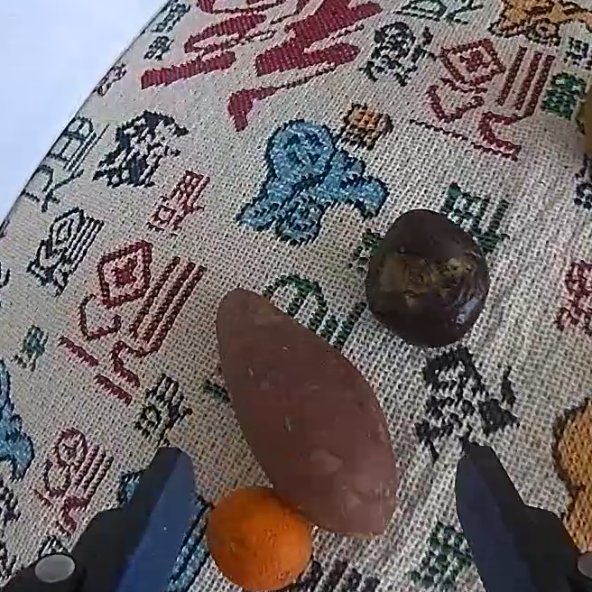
Packing a shelf left to right in the order shown in the photo, does the dark round fruit located at (426, 278) go in after or before the brown sweet potato?
Answer: after
Which edge of the photo, right or left, is the dark round fruit located at (426, 278) nearer to?
Answer: right
Treated as a south-up map, would the brown sweet potato lie to the south of the dark round fruit located at (426, 278)?
Answer: no
